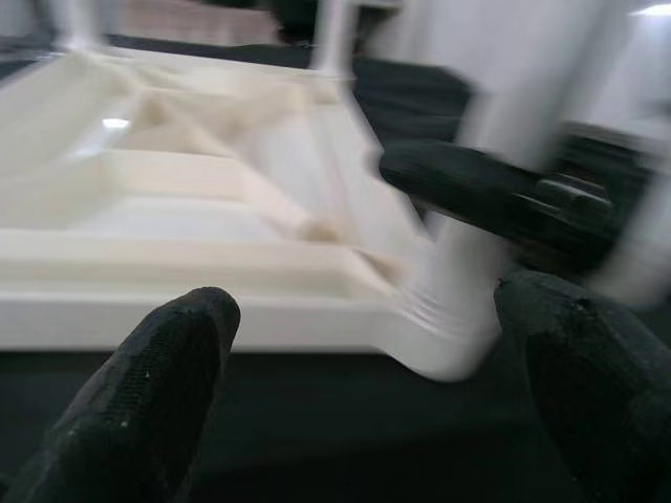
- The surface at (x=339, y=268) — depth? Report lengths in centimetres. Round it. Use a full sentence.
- The camera is separated from the surface at (x=339, y=268) by 25 centimetres.
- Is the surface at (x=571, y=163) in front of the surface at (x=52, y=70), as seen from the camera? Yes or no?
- Yes.
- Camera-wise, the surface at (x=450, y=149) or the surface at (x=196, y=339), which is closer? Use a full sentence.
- Checking the surface at (x=450, y=149) against the surface at (x=196, y=339), the one with less depth is the surface at (x=196, y=339).
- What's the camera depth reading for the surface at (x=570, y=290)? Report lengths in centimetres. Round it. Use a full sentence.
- The distance between the lens and the surface at (x=570, y=290) is 8 centimetres.
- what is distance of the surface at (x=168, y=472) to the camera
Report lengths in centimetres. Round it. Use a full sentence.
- Looking through the camera, the surface at (x=168, y=472) is about 7 centimetres away.
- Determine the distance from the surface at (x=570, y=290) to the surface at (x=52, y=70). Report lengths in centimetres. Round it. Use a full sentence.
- The segment joining the surface at (x=570, y=290) and the surface at (x=52, y=70) has a length of 54 centimetres.
